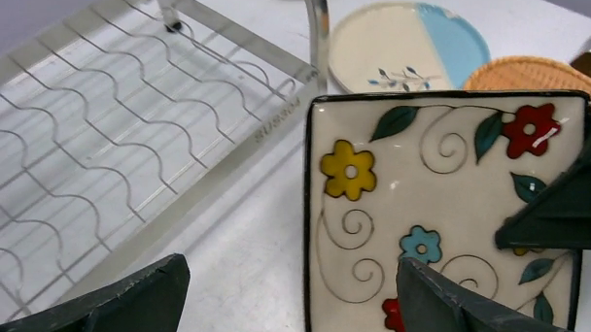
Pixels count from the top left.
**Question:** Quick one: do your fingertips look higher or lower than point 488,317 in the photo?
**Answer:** The fingertips are higher in the photo.

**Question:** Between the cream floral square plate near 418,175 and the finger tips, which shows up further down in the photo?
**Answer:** The finger tips are further down in the photo.

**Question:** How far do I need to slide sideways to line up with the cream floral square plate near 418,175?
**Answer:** It comes to 10 centimetres right.

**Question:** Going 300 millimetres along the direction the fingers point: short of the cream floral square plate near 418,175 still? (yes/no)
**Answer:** no

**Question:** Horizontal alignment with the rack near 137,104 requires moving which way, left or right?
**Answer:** Hmm, left.

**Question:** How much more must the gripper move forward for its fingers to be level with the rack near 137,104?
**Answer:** About 33 centimetres, forward only.

